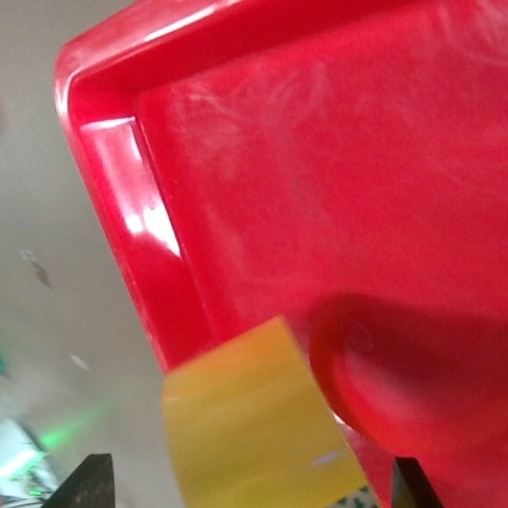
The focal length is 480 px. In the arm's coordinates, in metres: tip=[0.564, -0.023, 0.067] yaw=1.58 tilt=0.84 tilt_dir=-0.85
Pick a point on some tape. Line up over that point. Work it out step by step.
Tape: at (251, 464)
Spot straight below the gripper: (258, 468)
Gap right in the image ~ 0.002 m
Gap up in the image ~ 0.010 m
Image right, in the arm's axes = (cos(yaw), sin(yaw)) = (cos(1.58), sin(1.58)) = (-0.009, 1.000)
Image up, in the arm's axes = (-sin(yaw), cos(yaw)) = (-1.000, -0.009)
Move = gap right * image right + gap up * image up = 0.002 * (-0.009, 1.000) + 0.010 * (-1.000, -0.009) = (-0.010, 0.002) m
Goal = tip + move = (0.564, -0.023) + (-0.010, 0.002) = (0.554, -0.021) m
Length of the move = sqrt((-0.010)**2 + 0.002**2) = 0.010 m
Lined up already (within 0.02 m)? 0.010 < 0.02, so yes
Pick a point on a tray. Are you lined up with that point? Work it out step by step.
Tray: at (446, 184)
Spot straight below the gripper: (258, 468)
Gap right in the image ~ 0.020 m
Gap up in the image ~ 0.086 m
Image right, in the arm's axes = (cos(yaw), sin(yaw)) = (cos(1.58), sin(1.58)) = (-0.009, 1.000)
Image up, in the arm's axes = (-sin(yaw), cos(yaw)) = (-1.000, -0.009)
Move = gap right * image right + gap up * image up = 0.020 * (-0.009, 1.000) + 0.086 * (-1.000, -0.009) = (-0.086, 0.019) m
Goal = tip + move = (0.564, -0.023) + (-0.086, 0.019) = (0.478, -0.004) m
Length of the move = sqrt((-0.086)**2 + 0.019**2) = 0.088 m
Lined up (within 0.02 m)? 0.088 >= 0.02, so no
